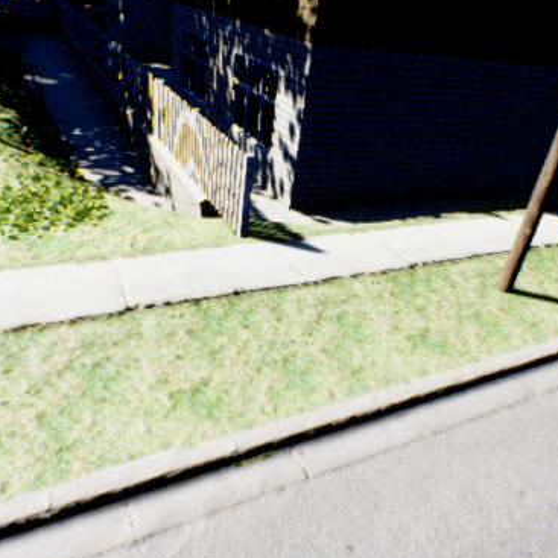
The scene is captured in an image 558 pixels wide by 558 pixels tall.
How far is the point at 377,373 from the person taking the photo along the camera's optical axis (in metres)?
4.93

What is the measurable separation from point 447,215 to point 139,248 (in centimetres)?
641

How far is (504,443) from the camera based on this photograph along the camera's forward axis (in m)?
4.48

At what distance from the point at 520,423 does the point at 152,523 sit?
347cm

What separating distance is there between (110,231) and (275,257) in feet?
8.01

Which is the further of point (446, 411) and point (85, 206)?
point (85, 206)

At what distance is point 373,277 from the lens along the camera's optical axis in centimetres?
659

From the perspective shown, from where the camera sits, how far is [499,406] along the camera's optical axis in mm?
4894

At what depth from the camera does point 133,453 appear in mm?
3809

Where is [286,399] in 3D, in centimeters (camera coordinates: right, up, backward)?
(7, -108, -448)

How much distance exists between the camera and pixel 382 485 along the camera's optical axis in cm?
396

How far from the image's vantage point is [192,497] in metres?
3.69

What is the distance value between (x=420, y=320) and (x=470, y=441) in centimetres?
170

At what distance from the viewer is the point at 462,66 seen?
1099cm

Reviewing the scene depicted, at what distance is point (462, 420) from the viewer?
184 inches

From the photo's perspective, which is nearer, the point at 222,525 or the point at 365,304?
the point at 222,525

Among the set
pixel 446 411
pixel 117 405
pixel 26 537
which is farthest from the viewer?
pixel 446 411

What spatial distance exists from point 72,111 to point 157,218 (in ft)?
34.3

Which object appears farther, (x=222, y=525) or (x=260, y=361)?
(x=260, y=361)

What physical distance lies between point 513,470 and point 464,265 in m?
3.62

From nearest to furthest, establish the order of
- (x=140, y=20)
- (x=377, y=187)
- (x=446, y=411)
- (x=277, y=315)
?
1. (x=446, y=411)
2. (x=277, y=315)
3. (x=377, y=187)
4. (x=140, y=20)

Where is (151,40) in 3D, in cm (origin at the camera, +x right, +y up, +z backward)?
(-689, 1296, -2595)

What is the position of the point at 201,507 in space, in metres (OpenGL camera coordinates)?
(-0.56, -1.65, -3.63)
